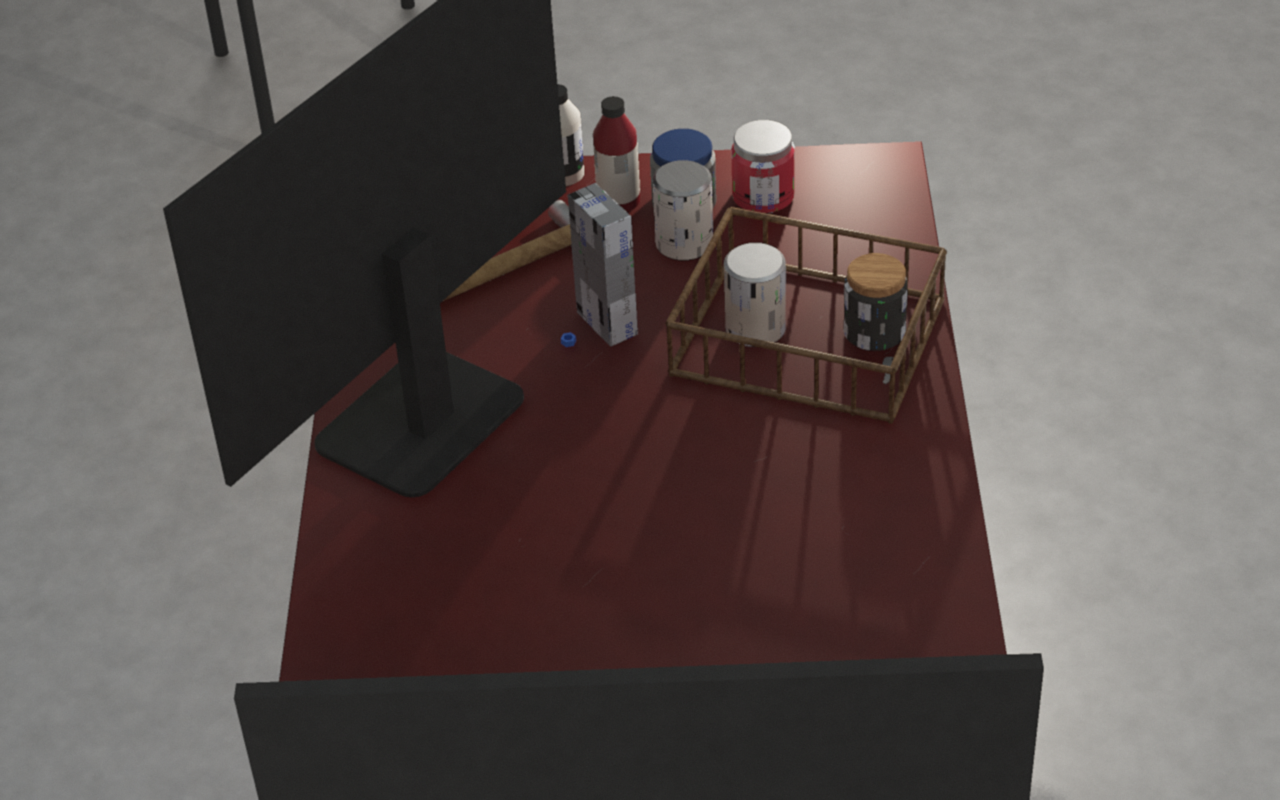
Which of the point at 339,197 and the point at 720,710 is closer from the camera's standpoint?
the point at 720,710

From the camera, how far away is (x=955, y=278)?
3992 mm

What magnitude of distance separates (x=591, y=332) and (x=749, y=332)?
20.1cm

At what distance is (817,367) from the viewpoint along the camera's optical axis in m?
2.769

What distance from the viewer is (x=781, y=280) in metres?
2.842

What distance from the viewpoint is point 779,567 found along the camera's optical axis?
2623 mm

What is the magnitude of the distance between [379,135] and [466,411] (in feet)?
1.375

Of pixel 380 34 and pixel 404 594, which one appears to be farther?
pixel 380 34

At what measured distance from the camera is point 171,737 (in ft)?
10.919

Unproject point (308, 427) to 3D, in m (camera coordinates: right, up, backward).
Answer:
(-0.531, -0.044, -3.789)

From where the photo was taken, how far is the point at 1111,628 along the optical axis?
11.160ft

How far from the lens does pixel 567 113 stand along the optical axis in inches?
121.62

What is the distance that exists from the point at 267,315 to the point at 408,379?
11.22 inches

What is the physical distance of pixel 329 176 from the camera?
248.5 cm

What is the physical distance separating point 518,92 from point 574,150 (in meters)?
0.398

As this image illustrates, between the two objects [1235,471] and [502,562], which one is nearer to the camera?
[502,562]

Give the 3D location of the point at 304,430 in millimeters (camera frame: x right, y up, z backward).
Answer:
(-536, -49, -3784)
